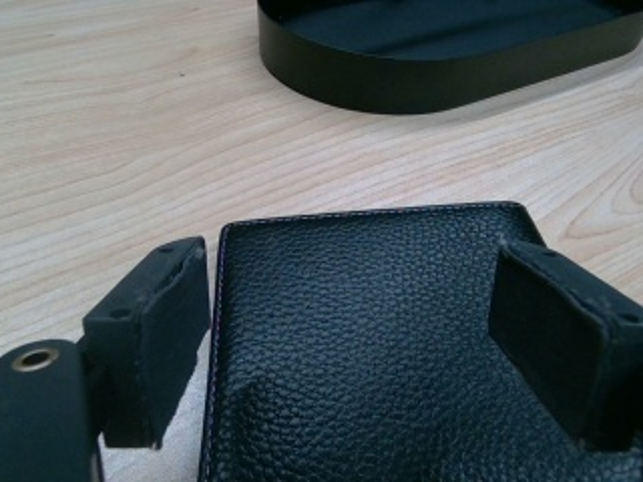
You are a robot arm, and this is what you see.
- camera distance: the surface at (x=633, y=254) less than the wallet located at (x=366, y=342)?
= No
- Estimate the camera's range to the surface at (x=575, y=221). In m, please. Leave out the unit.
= 0.186
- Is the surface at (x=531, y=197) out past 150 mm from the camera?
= Yes
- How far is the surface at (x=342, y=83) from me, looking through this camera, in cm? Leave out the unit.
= 22.5
